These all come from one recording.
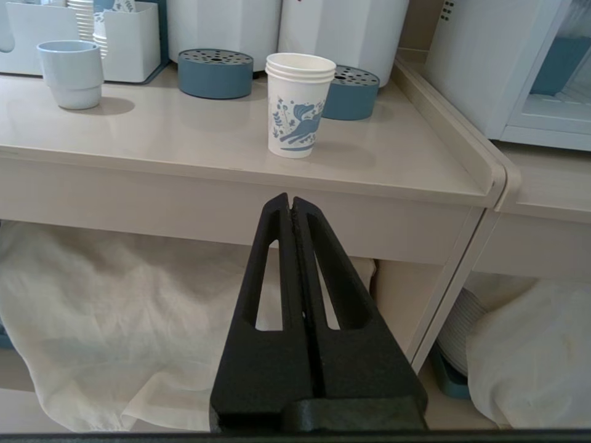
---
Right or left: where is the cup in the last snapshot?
left

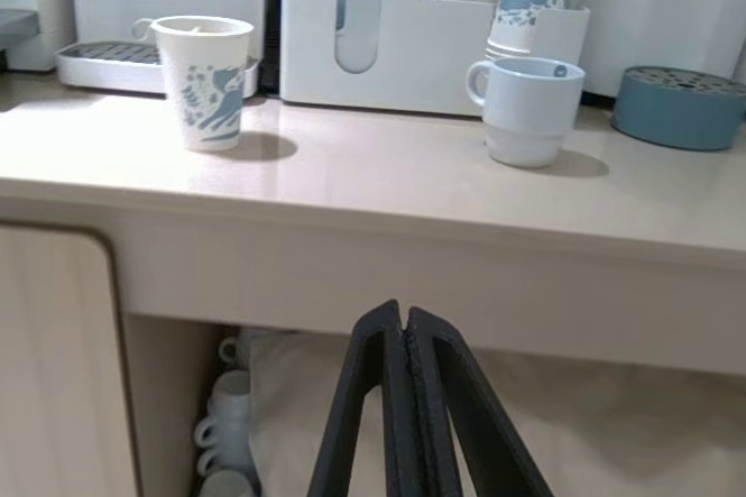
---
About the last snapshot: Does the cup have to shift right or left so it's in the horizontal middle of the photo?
left

